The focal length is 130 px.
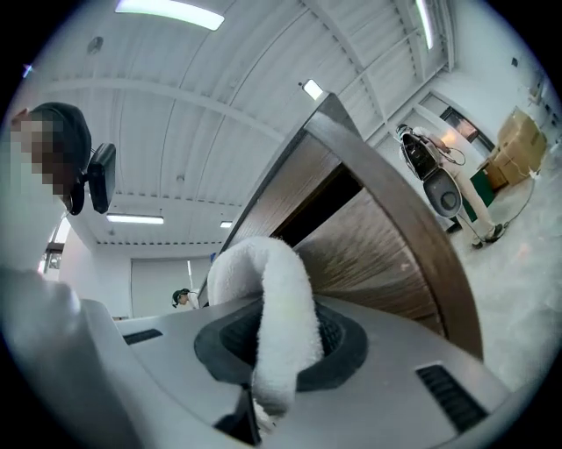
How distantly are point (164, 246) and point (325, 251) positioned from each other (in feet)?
16.008

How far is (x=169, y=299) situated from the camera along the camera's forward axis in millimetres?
2793

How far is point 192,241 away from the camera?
3.762 metres

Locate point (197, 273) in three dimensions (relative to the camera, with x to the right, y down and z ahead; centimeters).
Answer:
(-280.7, 152.0, 373.7)

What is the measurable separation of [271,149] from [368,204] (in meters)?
2.745

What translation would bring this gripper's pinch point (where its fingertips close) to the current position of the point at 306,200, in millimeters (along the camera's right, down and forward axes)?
(26, -75, 4)

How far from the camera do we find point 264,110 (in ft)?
5.542

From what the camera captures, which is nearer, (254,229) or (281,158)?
(281,158)

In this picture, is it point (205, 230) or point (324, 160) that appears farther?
point (205, 230)

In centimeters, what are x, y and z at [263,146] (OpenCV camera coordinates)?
(-37.3, -149.7, 224.6)

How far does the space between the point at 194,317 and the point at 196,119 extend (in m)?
2.391

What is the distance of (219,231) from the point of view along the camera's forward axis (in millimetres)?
3917

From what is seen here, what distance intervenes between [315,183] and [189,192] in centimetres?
305.7

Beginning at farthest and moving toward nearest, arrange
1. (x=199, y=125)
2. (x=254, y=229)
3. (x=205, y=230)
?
(x=205, y=230) > (x=199, y=125) > (x=254, y=229)

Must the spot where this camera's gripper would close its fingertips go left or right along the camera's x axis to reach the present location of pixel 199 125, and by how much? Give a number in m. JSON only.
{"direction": "left", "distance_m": 1.234}

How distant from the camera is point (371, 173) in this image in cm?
7.5

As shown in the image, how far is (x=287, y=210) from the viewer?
12.5 centimetres

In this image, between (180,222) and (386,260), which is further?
(180,222)

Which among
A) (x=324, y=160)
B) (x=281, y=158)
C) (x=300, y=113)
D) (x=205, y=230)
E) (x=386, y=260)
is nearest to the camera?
(x=386, y=260)

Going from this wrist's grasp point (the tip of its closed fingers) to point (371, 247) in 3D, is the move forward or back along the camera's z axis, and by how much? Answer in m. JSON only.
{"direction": "back", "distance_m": 0.031}

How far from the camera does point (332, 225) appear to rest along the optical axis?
0.093 meters

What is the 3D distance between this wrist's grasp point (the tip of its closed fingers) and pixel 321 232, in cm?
6.0

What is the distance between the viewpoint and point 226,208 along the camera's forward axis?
308.0 centimetres

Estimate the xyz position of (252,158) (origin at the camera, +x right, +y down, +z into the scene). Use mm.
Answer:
(-608, -1316, 2372)

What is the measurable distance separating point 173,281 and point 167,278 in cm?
20.3

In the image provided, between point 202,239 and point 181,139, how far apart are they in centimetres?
315.8

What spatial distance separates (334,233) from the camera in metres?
0.092
